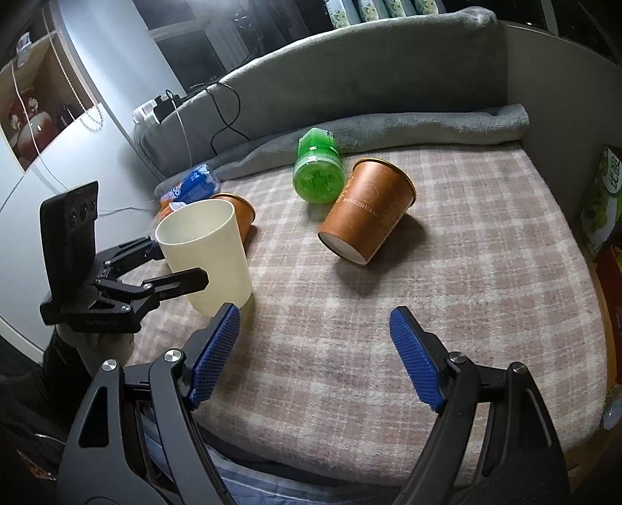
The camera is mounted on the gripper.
(1) Quick one: the green bottle at <319, 171> or the cup at <206, 249>, which is farther out from the camera?
Solution: the green bottle
(2) How wide must the gripper open to fit around the green bottle at <319, 171>?
Solution: 61 mm
(3) Estimate the true distance between the green bottle at <319, 171> and the grey rolled blanket at <428, 124>.
Solution: 174 mm
(4) camera to the grey rolled blanket at <428, 124> distance pls
Solution: 277 mm
